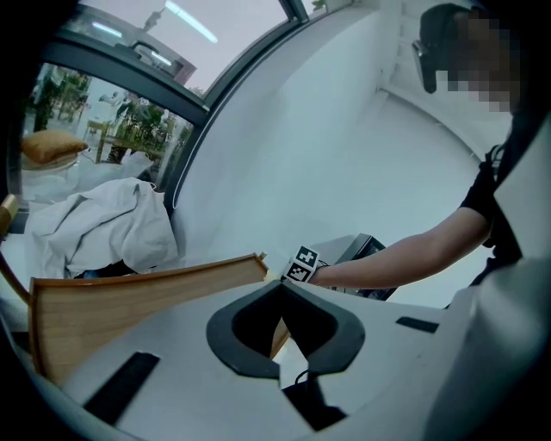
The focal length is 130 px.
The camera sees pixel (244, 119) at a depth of 15.0in.
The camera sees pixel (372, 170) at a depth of 41.5in.
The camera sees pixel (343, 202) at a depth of 45.5in.
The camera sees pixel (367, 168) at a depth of 42.1in.
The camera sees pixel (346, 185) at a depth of 45.1in.
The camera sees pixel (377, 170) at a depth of 40.8in.
